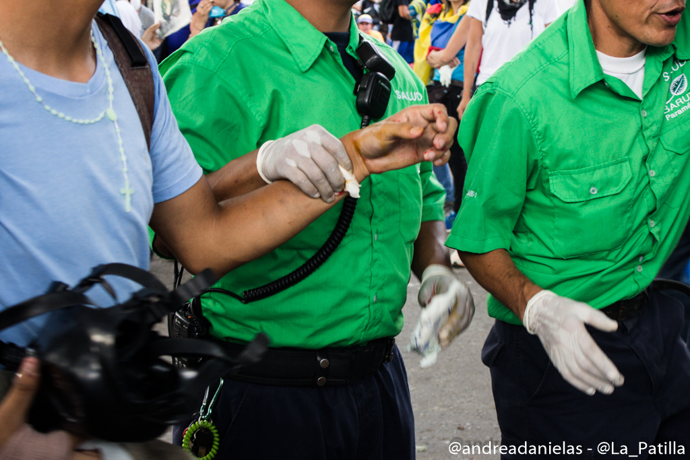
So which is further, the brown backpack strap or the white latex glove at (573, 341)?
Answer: white latex glove
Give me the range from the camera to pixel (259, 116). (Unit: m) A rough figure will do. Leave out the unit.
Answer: 1.5
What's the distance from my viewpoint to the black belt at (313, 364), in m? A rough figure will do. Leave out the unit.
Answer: 1.5
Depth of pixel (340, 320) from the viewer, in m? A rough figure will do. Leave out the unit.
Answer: 1.5
